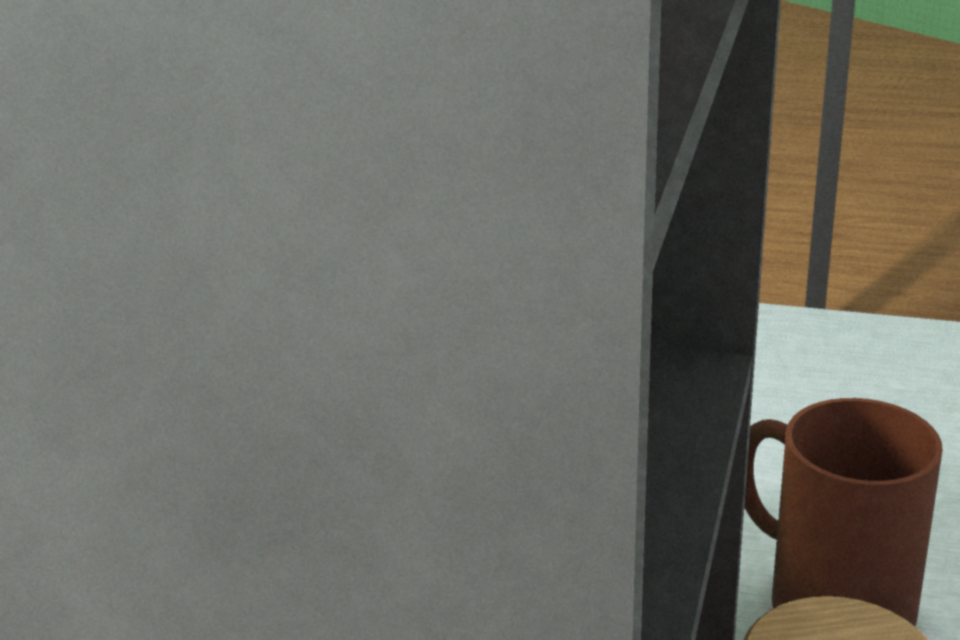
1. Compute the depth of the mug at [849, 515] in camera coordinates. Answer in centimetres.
73.4 centimeters.
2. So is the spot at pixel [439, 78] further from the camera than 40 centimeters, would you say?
No.
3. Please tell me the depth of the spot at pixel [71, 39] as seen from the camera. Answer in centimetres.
29.2 centimeters.
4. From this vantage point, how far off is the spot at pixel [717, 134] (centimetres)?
58.2 centimeters.
